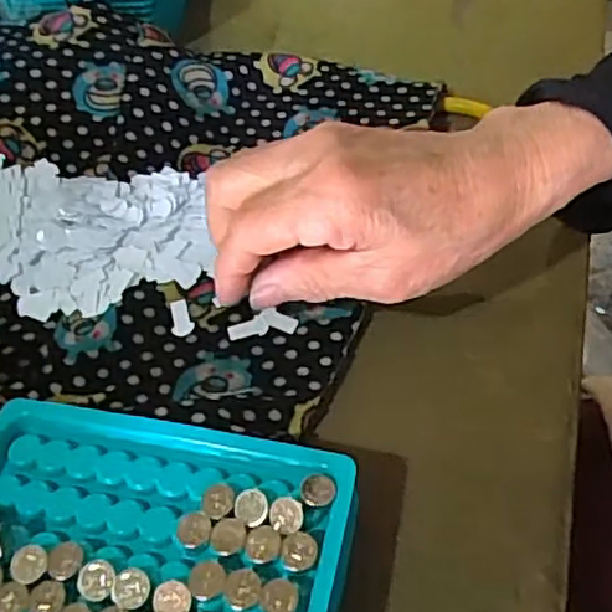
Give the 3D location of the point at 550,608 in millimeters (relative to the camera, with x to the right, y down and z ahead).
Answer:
(80, 98, 254)

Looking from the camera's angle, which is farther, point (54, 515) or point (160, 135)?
point (160, 135)

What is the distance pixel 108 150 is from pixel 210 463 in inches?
7.36

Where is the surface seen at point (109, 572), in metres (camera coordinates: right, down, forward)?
(-0.060, 0.082, 0.241)

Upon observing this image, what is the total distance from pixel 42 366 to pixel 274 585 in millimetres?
149

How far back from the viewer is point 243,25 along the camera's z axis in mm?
476

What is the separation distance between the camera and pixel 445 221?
0.270m

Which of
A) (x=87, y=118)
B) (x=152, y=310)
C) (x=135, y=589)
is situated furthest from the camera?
(x=87, y=118)

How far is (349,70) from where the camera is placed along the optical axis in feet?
1.360

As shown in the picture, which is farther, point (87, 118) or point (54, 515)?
point (87, 118)

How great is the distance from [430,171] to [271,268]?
0.240 ft

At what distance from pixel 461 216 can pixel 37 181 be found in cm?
22.0

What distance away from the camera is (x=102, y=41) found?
391 mm

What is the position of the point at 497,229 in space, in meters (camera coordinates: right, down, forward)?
(0.071, -0.029, 0.277)

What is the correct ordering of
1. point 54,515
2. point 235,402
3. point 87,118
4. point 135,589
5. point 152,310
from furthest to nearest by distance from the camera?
point 87,118, point 152,310, point 235,402, point 54,515, point 135,589

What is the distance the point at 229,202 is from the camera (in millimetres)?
297

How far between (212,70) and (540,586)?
0.955ft

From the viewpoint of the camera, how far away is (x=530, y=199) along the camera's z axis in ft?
0.915

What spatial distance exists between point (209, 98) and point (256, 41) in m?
0.093

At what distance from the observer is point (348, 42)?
1.519ft

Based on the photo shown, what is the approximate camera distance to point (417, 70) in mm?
453

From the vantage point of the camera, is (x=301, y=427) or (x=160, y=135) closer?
(x=301, y=427)

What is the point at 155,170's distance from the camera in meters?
0.383
